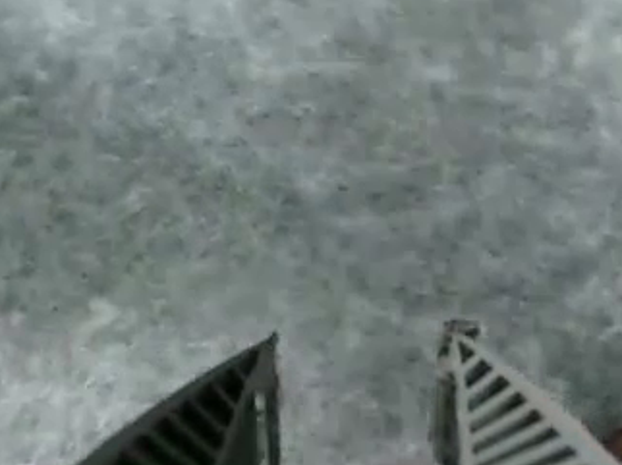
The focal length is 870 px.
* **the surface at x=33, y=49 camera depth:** 0.173 metres
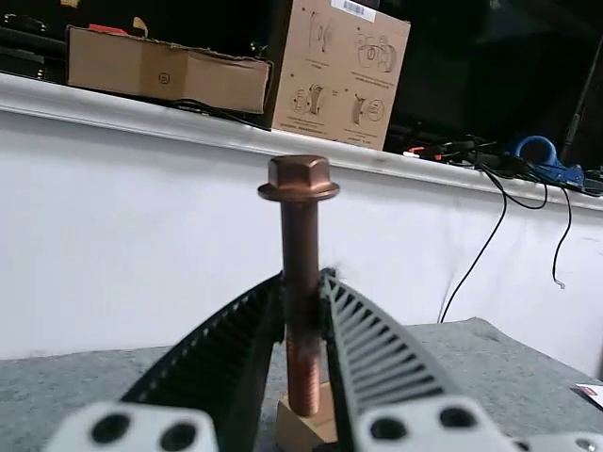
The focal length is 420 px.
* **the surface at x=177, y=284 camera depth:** 0.485 metres
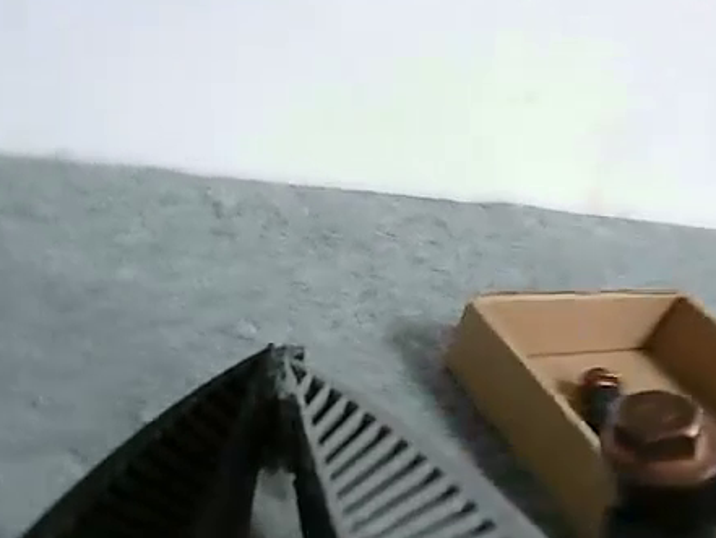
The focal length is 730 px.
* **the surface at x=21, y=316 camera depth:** 0.305 metres
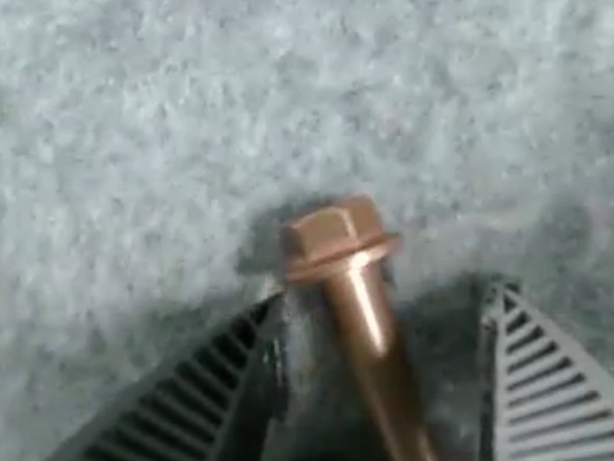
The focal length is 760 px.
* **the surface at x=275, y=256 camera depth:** 0.126 metres
